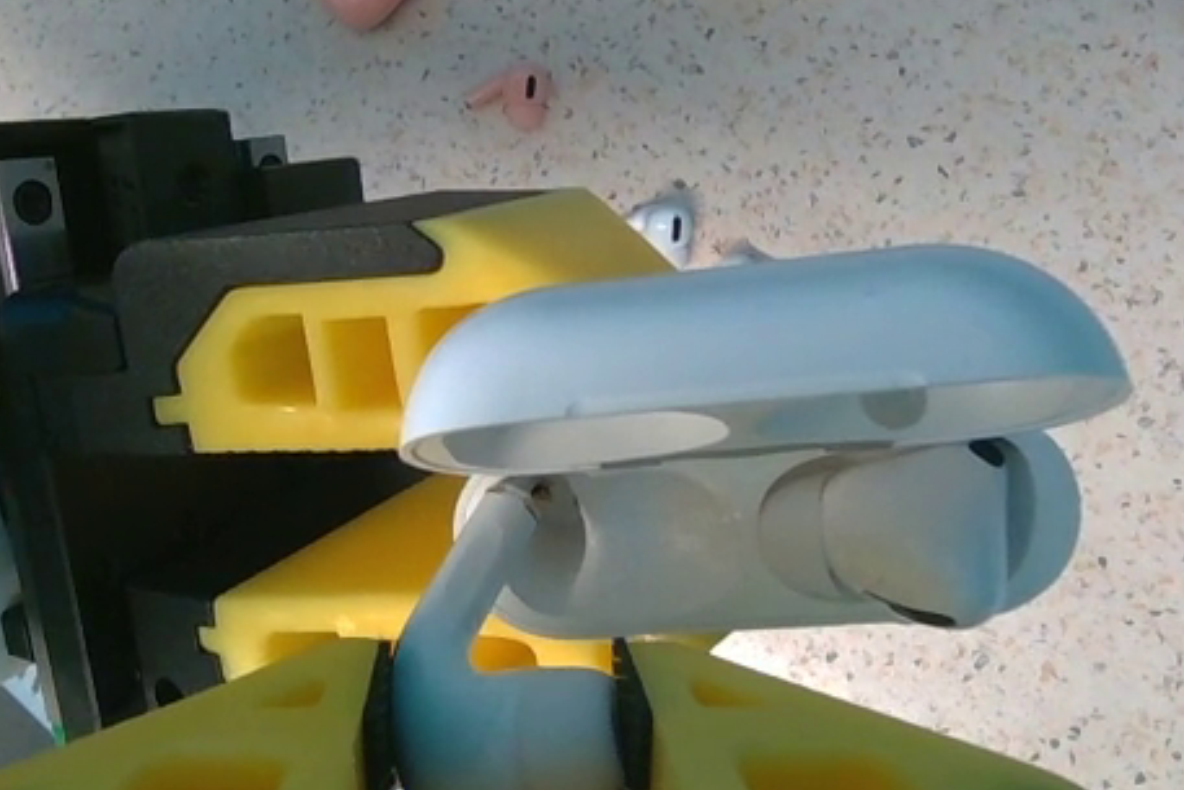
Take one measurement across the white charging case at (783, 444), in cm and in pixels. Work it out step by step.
Physical size ~ 5.3 cm
Opposite edges: (472, 474), (1091, 415)
Size in the image = sqrt((1091 - 472)**2 + (474 - 415)**2) = 622 px
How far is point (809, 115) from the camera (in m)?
0.308
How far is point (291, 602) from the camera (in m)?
0.121
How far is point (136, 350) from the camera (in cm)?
11.9
